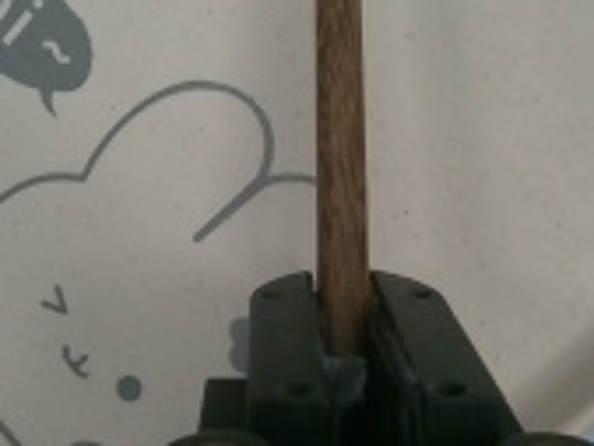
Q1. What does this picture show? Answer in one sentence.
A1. A dark gripper is around the end of a brown wooden stick, above a pale surface printed with grey cartoon line drawings.

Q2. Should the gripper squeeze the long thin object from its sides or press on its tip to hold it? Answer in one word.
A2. Sides

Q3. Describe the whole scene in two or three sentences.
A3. A brown wooden stick runs down from the top of the picture to between the two dark jaws of a gripper at the bottom. Behind it is an off-white surface with grey cartoon outlines, small marks and a speech bubble. The lighting is dim and the image is a little blurry.

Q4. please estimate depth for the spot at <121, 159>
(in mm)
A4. Estimated at 138 mm.

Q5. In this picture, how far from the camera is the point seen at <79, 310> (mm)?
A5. I'd say 135 mm.

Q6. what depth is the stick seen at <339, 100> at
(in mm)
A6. Approximately 101 mm.

